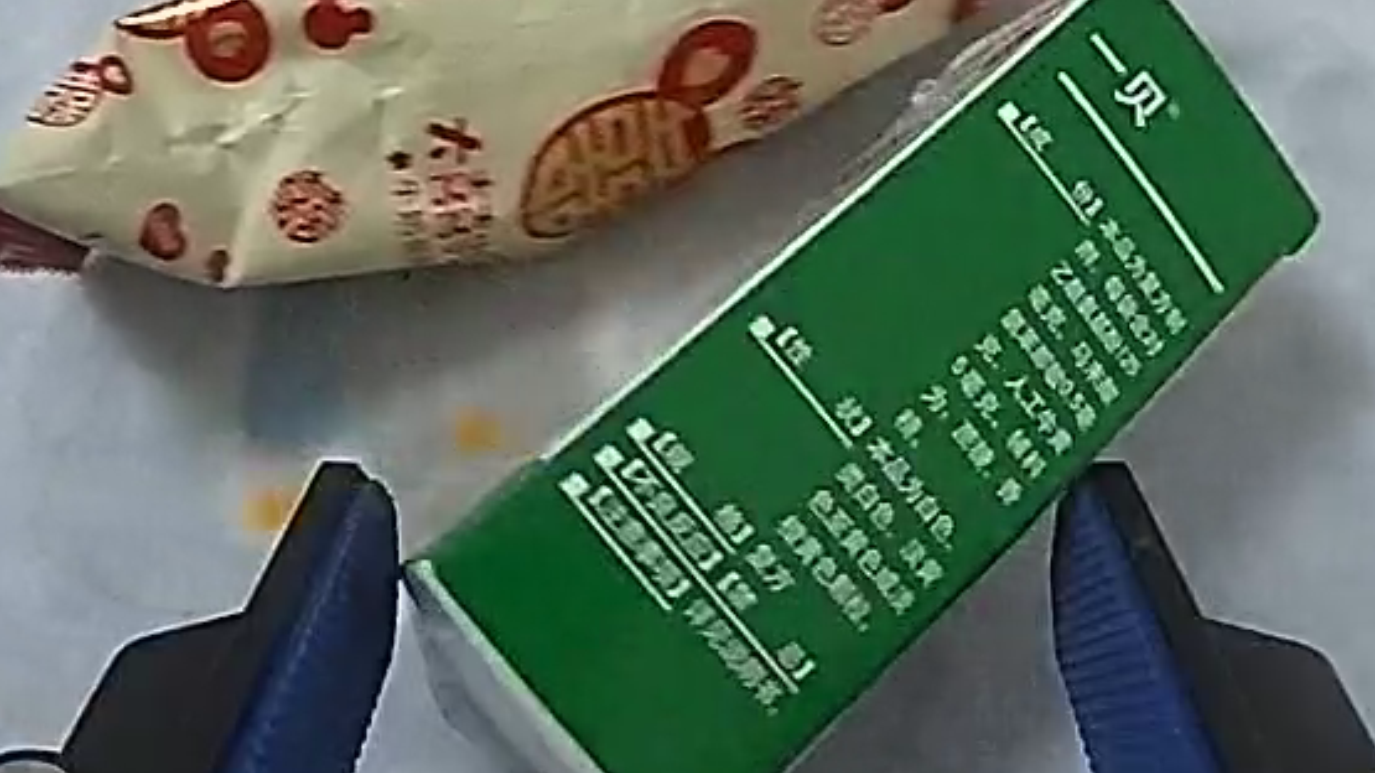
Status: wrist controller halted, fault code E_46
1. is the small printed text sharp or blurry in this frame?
Somewhat blurry
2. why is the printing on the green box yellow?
It isn't yellow; the printing on the green box is white.
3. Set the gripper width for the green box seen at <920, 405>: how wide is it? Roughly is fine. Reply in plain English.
Roughly 29 mm.
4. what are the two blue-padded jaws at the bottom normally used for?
They are used to grip and hold objects.
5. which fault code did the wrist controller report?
E_46
